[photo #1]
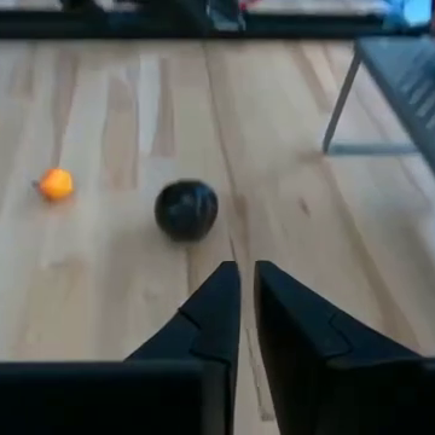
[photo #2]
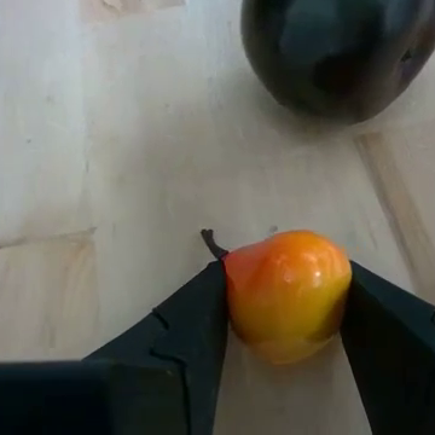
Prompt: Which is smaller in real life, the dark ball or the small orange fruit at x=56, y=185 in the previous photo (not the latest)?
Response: small orange fruit

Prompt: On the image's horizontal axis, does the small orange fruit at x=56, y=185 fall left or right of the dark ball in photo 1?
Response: left

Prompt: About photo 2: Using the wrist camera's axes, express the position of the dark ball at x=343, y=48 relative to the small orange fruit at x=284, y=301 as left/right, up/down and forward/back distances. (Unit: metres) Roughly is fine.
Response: right by 0.02, up by 0.06, forward by 0.02

